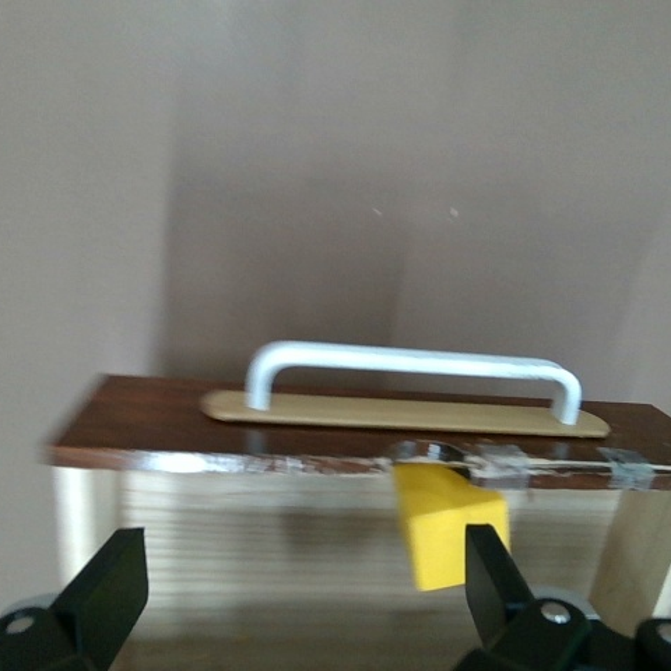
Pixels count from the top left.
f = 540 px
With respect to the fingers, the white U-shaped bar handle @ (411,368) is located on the right.
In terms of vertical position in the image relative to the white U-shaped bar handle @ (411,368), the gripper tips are further down.
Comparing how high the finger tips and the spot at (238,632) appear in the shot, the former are higher.
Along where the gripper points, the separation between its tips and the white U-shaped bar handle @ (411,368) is 9.9 centimeters.
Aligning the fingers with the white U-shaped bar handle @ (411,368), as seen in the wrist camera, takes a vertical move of 3.4 centimeters up.
